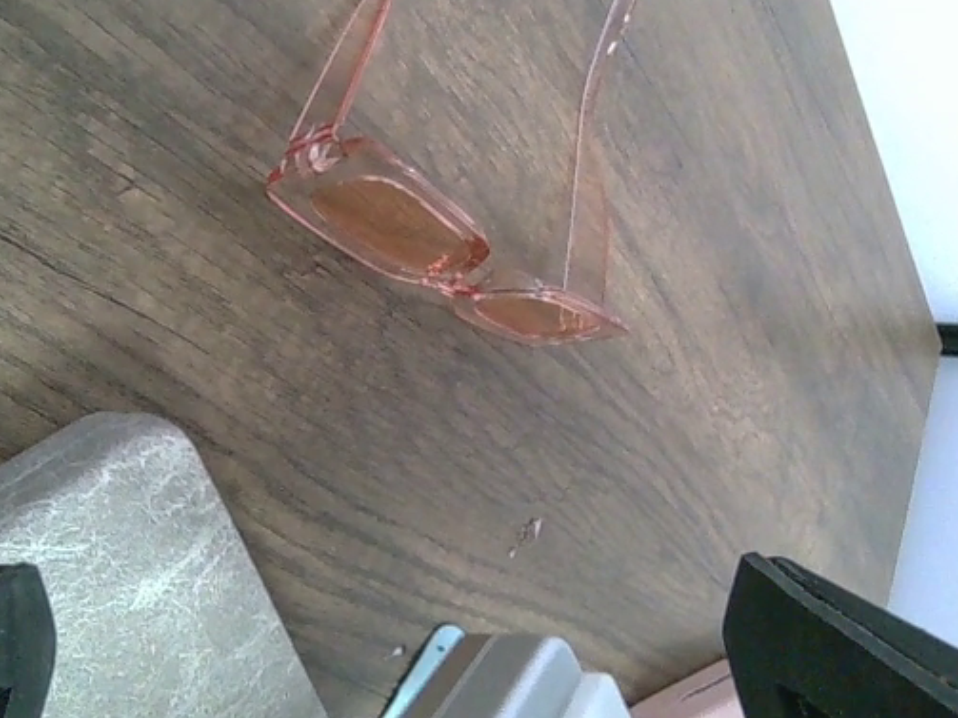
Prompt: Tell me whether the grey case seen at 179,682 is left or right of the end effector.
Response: Left.

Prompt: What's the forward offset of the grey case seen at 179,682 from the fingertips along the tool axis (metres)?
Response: 0.044 m.

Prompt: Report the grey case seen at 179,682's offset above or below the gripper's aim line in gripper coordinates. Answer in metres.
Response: Down: 0.068 m.

